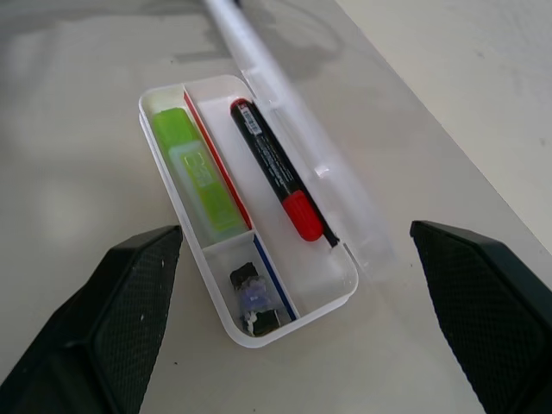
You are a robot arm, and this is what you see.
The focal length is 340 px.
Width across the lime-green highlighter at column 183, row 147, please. approx. 1.0in
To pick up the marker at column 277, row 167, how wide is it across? approx. 0.8in
